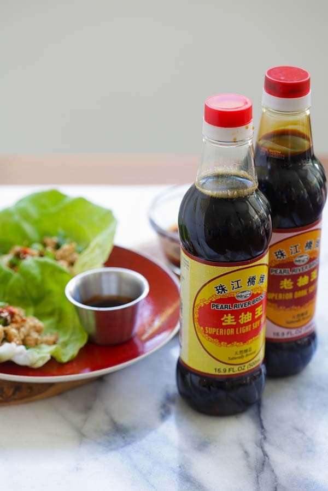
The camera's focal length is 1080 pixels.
farther target (the glass bowl, the stainless steel sauce cup) = glass bowl
the light soy sauce bottle at (222, 266) camera distance (cm) = 74
range to pixel (258, 289) (cm) = 76
the dark brown liquid in bottle at (227, 245) depth (cm) = 74
depth of pixel (119, 361) (cm) = 84
pixel (35, 210) distance from lens (cm) = 100
depth order pixel (187, 412) vs the red bottle cap at (228, 111) - farther = pixel (187, 412)
3D distance between the light soy sauce bottle at (222, 266) and the red bottle cap at (228, 111) (cm) = 11
